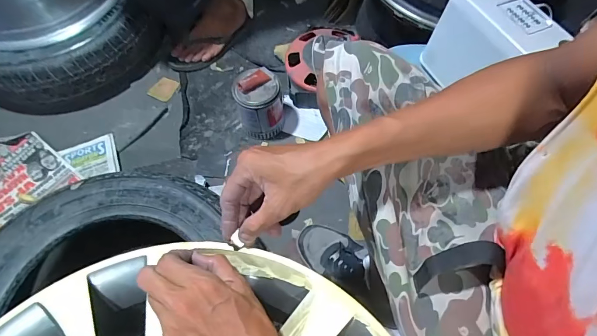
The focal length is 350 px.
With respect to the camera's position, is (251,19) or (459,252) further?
(251,19)

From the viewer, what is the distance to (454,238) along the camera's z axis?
39.4 centimetres

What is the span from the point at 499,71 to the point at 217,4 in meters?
0.759

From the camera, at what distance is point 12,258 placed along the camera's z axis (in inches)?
23.48

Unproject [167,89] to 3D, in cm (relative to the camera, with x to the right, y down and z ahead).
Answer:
(-34.3, -20.6, 91.6)

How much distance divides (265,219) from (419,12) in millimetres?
595

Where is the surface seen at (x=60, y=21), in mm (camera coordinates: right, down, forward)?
(-541, -333, 794)

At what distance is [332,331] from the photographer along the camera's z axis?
33.0 cm

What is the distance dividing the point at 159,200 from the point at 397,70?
0.466 metres

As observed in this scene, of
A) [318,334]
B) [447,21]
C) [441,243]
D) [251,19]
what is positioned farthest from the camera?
[251,19]

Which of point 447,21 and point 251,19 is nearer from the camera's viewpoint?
point 447,21

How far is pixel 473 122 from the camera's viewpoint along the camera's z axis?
0.335 metres

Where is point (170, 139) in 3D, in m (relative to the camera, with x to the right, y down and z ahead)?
(-0.317, -0.070, 0.866)

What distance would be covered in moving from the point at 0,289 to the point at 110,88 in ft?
1.680

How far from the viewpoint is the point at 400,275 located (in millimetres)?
366

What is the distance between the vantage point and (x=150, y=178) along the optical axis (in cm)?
65.4

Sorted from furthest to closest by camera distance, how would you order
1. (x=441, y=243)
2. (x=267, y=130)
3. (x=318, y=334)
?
(x=267, y=130)
(x=441, y=243)
(x=318, y=334)

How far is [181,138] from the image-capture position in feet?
2.792

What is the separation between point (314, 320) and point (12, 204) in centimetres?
76.5

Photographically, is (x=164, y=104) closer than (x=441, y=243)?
No

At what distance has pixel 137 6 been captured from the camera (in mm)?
868

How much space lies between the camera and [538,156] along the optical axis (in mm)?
303

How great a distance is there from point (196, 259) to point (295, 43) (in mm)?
688
